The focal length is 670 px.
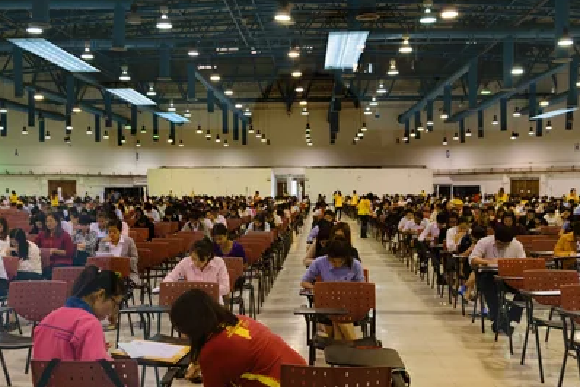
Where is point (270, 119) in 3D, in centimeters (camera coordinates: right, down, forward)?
(-122, -455, 4087)

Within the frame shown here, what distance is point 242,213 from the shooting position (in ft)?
71.9

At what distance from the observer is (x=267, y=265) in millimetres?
10713

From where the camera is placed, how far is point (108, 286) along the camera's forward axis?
3.59m

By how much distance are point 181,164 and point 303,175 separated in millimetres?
7758

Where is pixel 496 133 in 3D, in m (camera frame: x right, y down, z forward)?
(11.82, -3.42, 38.74)

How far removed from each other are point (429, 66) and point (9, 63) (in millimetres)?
18637

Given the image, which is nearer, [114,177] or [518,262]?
[518,262]

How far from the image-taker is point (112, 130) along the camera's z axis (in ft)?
135

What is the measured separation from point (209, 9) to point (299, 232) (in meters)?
10.8

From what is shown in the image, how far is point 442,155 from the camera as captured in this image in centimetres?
4003

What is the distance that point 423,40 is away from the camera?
905 inches

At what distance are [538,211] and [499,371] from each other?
1686cm

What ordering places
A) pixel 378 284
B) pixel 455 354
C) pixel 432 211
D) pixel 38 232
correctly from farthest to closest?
pixel 432 211, pixel 378 284, pixel 38 232, pixel 455 354

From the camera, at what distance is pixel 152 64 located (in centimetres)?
3011

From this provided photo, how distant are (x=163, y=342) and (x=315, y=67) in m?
27.8

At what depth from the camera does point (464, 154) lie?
39.5m

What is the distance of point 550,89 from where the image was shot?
117ft

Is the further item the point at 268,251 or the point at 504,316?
the point at 268,251

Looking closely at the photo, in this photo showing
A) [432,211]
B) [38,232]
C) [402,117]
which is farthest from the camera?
[402,117]

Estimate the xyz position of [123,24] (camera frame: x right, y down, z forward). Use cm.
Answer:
(-346, -350, 1371)

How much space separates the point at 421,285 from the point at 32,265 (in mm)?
6741

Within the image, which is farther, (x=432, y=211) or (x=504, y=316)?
(x=432, y=211)
